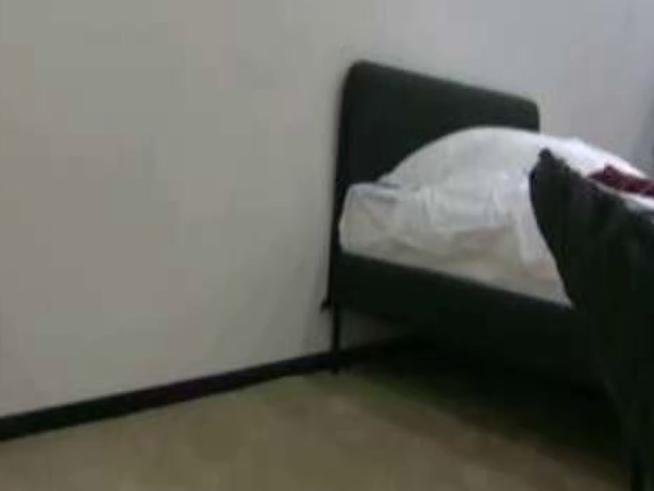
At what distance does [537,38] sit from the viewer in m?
3.460

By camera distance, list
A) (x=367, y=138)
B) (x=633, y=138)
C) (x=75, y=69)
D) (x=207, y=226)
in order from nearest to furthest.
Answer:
(x=75, y=69) < (x=207, y=226) < (x=367, y=138) < (x=633, y=138)

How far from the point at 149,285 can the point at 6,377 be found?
0.449 m

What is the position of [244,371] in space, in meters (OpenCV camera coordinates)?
(-0.270, 0.302, 2.184)

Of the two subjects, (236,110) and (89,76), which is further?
(236,110)

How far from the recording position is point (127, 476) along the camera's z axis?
60.94 inches

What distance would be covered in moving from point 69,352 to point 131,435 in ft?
0.768

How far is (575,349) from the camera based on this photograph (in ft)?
6.541

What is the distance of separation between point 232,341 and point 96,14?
867 millimetres

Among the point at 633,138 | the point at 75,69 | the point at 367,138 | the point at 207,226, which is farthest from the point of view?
the point at 633,138

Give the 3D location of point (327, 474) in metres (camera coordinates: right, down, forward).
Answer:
(-0.009, 0.421, 1.724)

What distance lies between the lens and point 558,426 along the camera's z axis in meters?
2.295

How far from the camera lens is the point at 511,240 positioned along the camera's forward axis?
209.2 centimetres

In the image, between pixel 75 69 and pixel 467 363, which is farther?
pixel 467 363

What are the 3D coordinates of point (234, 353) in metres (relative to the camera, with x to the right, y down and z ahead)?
(-0.296, 0.255, 2.148)

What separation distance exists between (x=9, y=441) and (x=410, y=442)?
1.083 metres

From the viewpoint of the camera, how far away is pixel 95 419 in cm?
178.3

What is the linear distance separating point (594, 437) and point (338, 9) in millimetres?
1297

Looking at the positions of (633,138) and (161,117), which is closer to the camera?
(161,117)

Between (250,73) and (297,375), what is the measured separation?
79.9 centimetres

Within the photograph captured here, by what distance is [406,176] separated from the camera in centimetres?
254.0

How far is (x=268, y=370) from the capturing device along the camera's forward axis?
7.448 ft

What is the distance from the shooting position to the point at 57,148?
1637 mm
